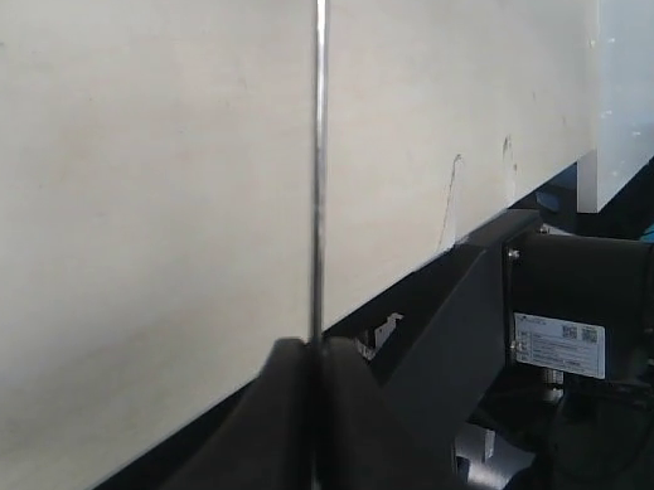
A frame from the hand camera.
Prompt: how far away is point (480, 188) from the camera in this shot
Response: ~46.5cm

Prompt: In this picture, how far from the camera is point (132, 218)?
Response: ~20.4cm

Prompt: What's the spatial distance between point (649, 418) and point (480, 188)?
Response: ~19.7cm

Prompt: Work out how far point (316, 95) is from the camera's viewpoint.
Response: ~28.6cm

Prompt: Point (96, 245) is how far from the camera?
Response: ~19.3cm

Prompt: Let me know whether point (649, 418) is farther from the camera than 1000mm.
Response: No

